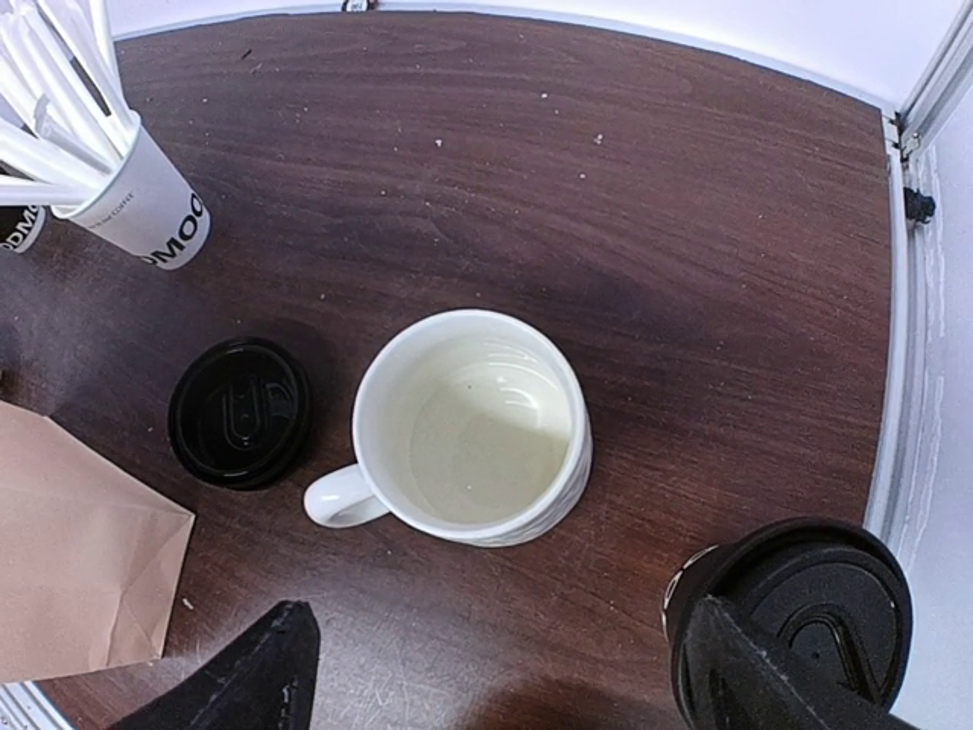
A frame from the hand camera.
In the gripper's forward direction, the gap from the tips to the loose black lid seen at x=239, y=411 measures 0.180 metres.
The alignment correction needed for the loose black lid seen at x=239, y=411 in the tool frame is 0.152 metres to the left and 0.052 metres down.
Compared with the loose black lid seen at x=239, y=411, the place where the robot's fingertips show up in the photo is lower.
